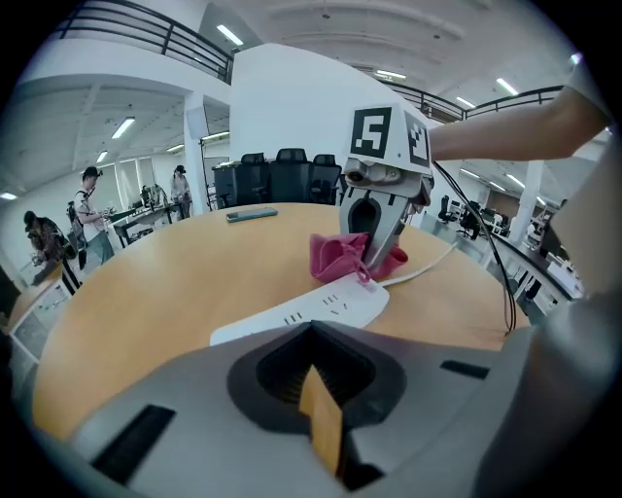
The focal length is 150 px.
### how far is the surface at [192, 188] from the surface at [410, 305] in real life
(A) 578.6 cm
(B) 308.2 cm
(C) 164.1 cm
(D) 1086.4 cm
(B) 308.2 cm

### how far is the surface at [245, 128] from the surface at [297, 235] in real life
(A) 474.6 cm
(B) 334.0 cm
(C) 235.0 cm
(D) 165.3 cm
(B) 334.0 cm

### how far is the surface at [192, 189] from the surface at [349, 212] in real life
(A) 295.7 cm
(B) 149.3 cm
(A) 295.7 cm

